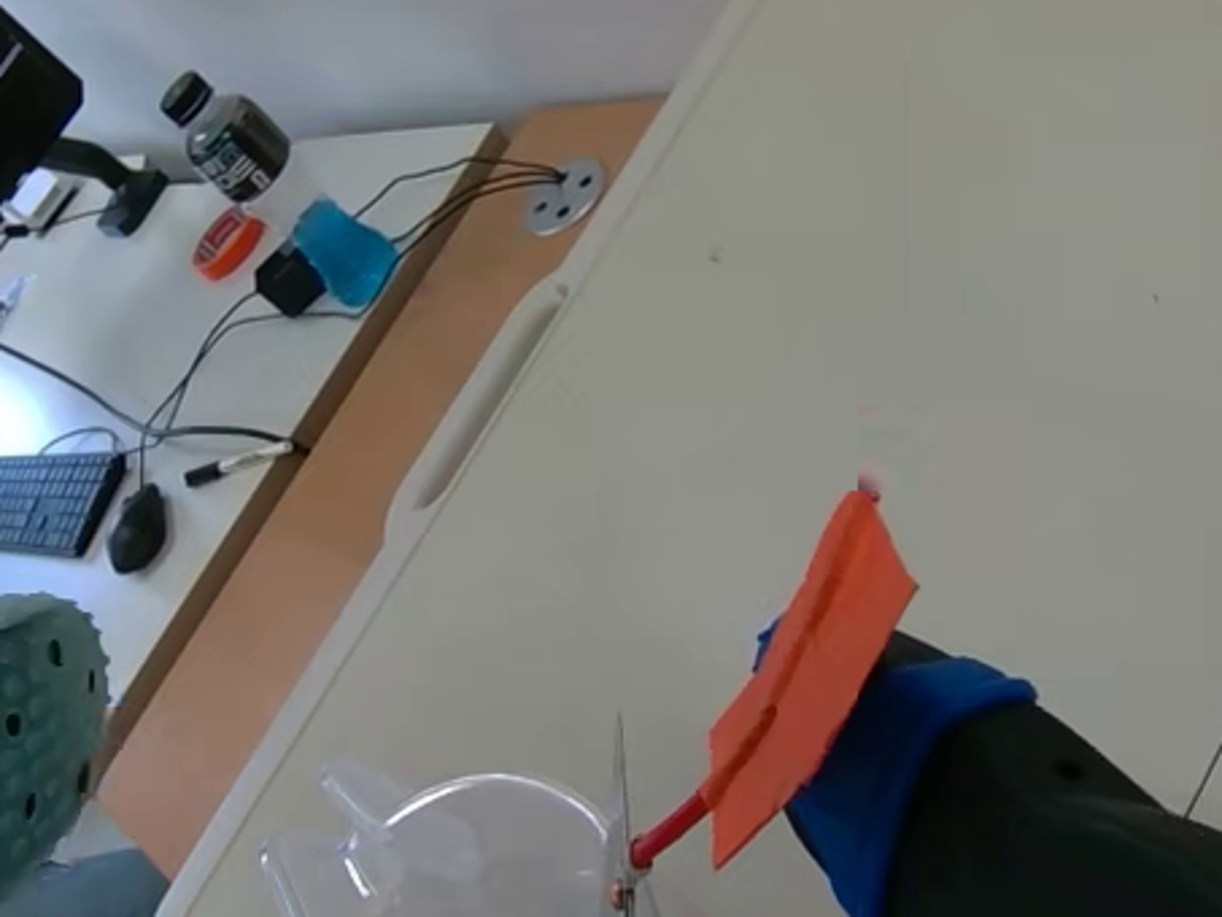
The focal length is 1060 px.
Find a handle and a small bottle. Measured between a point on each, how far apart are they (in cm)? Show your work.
Handle: at (516, 343), depth ≈ 42.3 cm
Small bottle: at (238, 146), depth ≈ 80.9 cm
Gap in the image plane ≈ 33.3 cm
Depth gap = 80.9 − 42.3 = 38.6 cm
Total distance = √(gap in the image plane² + depth gap²) = √(33.3² + 38.6²) = 51.0 cm
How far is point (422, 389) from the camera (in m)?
0.834
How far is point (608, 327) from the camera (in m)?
0.388
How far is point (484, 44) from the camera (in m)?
0.895
